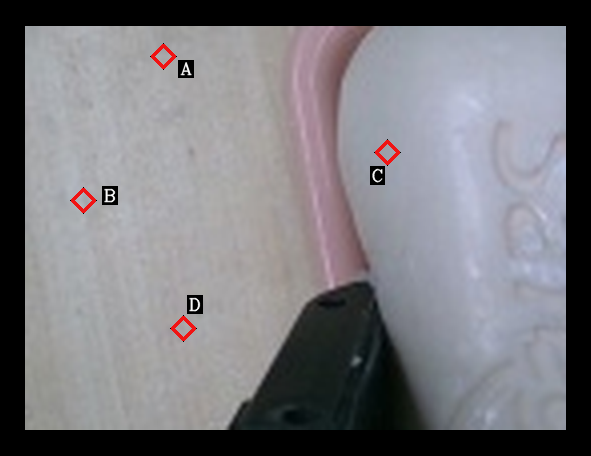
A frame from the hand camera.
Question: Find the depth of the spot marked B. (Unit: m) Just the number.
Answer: 0.181

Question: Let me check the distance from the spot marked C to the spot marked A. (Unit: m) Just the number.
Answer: 0.113

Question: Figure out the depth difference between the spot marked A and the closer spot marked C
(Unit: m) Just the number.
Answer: 0.105

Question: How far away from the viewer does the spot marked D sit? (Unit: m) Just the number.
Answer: 0.173

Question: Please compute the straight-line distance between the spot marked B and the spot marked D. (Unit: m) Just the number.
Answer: 0.032

